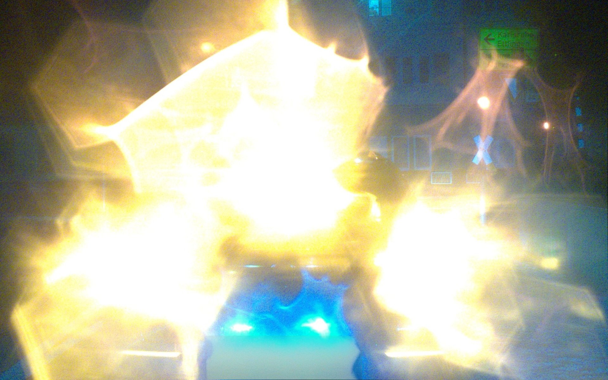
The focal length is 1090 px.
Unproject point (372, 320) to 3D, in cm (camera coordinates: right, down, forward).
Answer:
(32, 61, 496)

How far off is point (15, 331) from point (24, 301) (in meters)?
2.68

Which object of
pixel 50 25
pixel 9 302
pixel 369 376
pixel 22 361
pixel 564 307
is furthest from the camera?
pixel 50 25

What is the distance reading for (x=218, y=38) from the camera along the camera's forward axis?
50540mm

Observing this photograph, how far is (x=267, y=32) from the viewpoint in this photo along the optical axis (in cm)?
5019

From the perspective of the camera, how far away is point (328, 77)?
49.7 metres

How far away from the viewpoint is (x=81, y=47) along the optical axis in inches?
2829

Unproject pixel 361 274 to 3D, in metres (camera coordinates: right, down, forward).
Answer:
(0.27, 0.40, 4.89)

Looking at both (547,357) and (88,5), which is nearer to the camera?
(547,357)

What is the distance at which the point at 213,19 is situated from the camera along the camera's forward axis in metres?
50.5

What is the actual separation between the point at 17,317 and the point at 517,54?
17.6 meters

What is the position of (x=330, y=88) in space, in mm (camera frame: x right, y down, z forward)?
(1287, -4432, 49707)

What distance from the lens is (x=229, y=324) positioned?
16.0 feet

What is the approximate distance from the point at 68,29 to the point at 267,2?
80.9 feet

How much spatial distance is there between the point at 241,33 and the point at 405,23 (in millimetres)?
7632

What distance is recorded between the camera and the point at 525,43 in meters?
26.4

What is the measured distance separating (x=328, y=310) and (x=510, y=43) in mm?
22564

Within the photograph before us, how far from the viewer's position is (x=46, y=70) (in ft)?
223

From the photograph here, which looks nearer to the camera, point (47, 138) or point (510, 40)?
point (510, 40)

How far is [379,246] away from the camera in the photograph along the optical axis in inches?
195

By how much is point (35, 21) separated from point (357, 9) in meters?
28.4

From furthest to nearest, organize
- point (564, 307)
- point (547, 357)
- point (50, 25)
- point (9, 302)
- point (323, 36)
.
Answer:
point (50, 25), point (323, 36), point (9, 302), point (564, 307), point (547, 357)

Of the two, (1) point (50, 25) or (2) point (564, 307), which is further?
(1) point (50, 25)
